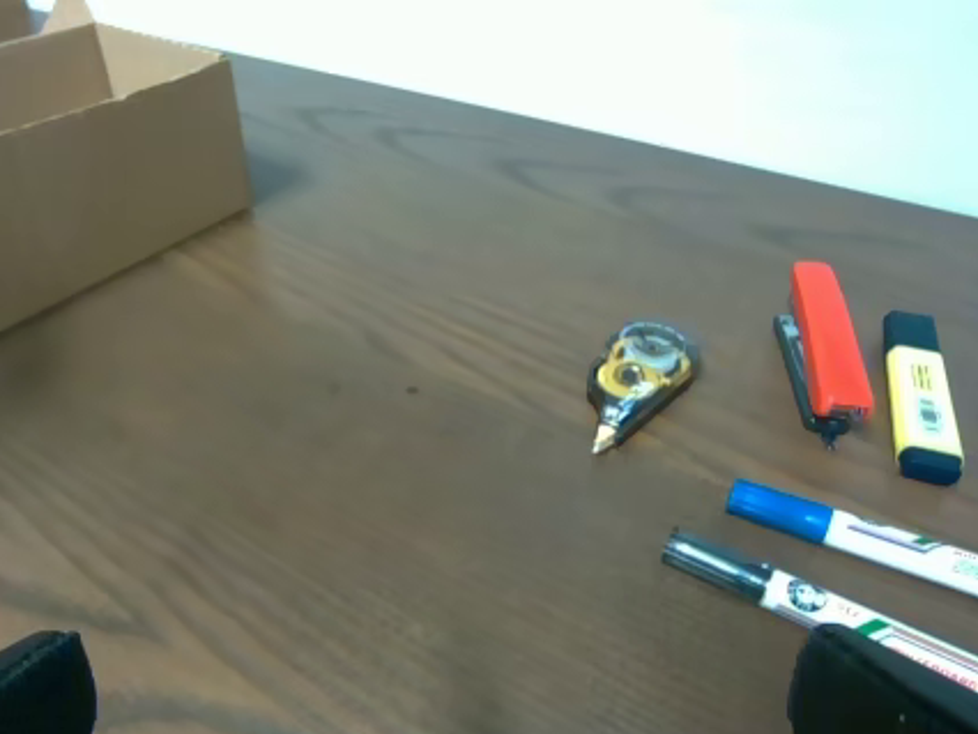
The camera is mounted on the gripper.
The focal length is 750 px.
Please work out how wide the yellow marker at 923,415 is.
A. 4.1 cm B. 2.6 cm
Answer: B
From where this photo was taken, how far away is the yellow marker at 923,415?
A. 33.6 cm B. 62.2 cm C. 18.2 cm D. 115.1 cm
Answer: A
